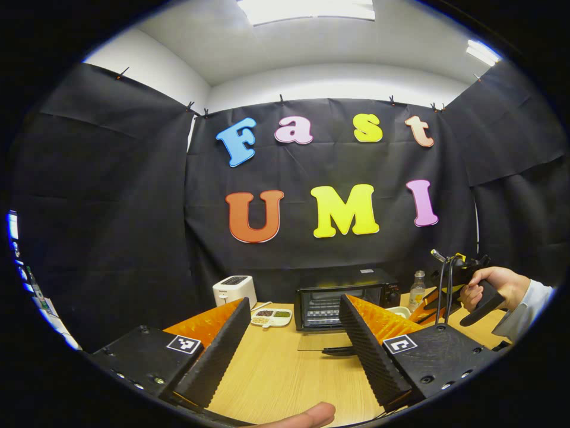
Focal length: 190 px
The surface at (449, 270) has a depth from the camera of 21.4 centimeters.
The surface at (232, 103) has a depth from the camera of 141.9 centimeters.
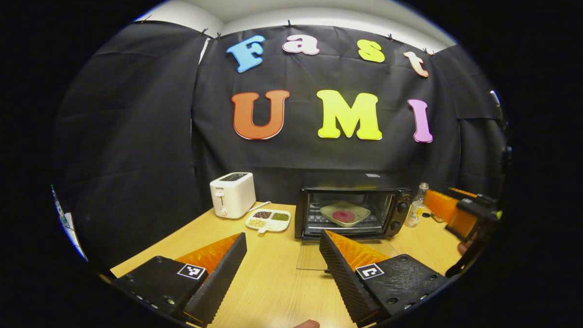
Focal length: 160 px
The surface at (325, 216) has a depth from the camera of 48.8 centimeters.
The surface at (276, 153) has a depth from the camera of 83.4 centimeters.
